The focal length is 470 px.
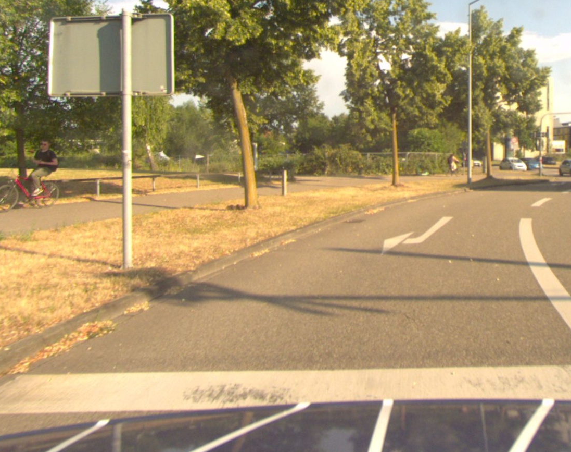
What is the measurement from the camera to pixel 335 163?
39.1 metres

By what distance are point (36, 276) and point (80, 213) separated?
281 inches

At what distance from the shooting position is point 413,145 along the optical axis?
48972 mm

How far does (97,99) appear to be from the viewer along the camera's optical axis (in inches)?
276

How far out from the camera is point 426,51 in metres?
17.6

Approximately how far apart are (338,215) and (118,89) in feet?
21.7

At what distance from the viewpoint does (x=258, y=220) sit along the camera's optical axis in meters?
11.9

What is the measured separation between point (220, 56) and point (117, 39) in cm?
438

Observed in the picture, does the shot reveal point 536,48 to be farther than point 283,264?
Yes

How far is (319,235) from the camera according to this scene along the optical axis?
10.4 metres

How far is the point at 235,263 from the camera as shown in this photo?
7527 millimetres

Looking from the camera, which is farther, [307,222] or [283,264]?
[307,222]

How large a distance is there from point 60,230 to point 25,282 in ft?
11.4

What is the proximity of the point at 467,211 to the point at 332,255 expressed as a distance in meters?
6.40

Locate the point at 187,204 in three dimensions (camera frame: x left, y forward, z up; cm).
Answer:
(295, 1646, 78)

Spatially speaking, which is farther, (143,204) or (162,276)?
(143,204)

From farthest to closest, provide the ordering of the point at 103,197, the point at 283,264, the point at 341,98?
the point at 341,98, the point at 103,197, the point at 283,264

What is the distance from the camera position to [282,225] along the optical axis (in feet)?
36.5

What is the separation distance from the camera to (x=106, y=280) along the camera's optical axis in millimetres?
7189

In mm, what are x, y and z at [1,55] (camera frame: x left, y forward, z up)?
(7519, 14497, 4763)

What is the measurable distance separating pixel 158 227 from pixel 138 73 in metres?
4.75

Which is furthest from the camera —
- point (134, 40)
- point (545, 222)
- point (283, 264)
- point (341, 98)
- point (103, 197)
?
point (341, 98)

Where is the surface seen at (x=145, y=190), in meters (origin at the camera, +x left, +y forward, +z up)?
(5.36, 20.86, 1.52)
